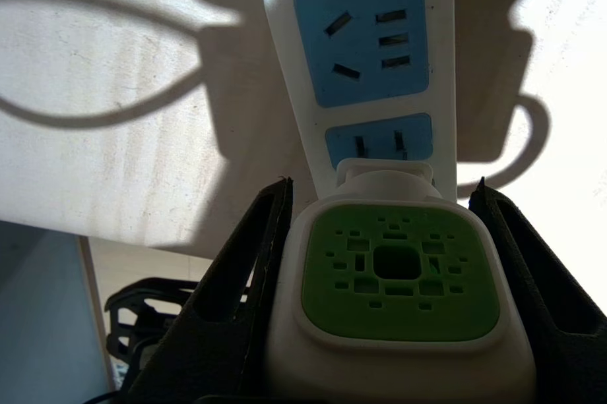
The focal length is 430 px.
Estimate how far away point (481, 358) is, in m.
0.073
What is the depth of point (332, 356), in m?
0.073
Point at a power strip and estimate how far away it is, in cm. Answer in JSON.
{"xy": [360, 19], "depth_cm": 11.8}
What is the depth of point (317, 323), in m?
0.076
